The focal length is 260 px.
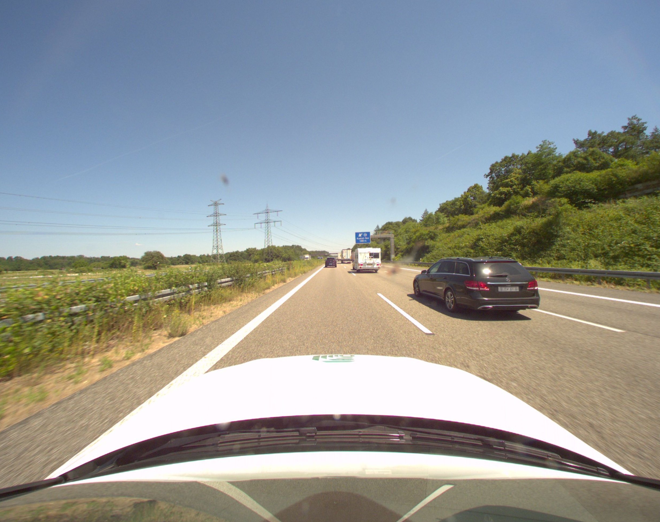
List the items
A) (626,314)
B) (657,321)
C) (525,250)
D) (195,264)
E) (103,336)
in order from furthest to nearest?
(525,250) > (195,264) > (626,314) > (657,321) > (103,336)

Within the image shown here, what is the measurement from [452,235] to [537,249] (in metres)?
24.6

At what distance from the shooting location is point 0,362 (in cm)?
328

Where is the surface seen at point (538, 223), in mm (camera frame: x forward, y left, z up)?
(23053, -18547, 3263)

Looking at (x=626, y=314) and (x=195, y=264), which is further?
(x=195, y=264)

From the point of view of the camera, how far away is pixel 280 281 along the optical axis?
53.5 feet

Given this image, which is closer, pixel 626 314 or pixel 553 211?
pixel 626 314

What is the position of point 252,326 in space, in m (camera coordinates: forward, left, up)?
(5.88, 1.75, -1.46)

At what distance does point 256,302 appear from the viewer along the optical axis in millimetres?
9200

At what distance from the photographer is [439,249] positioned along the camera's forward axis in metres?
41.7

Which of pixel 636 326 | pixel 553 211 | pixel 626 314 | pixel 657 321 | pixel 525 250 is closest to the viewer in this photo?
pixel 636 326

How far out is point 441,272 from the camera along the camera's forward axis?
7.98 metres

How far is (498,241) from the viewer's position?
2750cm

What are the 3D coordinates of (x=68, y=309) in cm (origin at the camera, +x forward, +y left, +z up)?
(428, 428, -78)

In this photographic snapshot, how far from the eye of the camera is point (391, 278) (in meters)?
18.8

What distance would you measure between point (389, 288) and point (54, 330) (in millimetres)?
11227

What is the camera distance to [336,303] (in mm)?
8608

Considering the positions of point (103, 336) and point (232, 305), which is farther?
point (232, 305)

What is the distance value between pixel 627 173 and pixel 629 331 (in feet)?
86.2

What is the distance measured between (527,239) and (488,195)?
53.5 metres

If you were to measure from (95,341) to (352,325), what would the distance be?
4563mm

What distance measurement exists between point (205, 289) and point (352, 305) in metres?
5.15

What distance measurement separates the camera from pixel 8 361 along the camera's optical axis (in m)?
3.35
